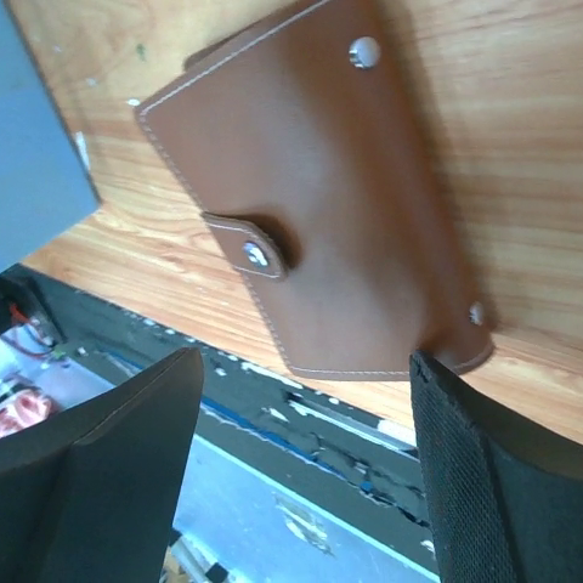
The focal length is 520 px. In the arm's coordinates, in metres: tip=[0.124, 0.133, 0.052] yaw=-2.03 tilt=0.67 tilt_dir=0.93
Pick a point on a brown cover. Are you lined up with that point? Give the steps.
Brown cover: at (282, 130)
Going straight down, the gripper lands at: (337, 322)
Gap right in the picture ≈ -0.018 m
Gap up in the picture ≈ 0.057 m
Picture right, in the arm's axes = (cos(yaw), sin(yaw)) = (cos(-2.03), sin(-2.03)) = (-0.443, -0.896)
Picture up, in the arm's axes = (-sin(yaw), cos(yaw)) = (0.896, -0.443)
Move = gap right * picture right + gap up * picture up = -0.018 * (-0.443, -0.896) + 0.057 * (0.896, -0.443) = (0.059, -0.009) m
Target = tip + move = (0.124, 0.133) + (0.059, -0.009) = (0.183, 0.124) m
Length of the move = sqrt(0.059^2 + (-0.009)^2) = 0.060 m
Lined up (within 0.02 m)? 0.060 >= 0.02, so no
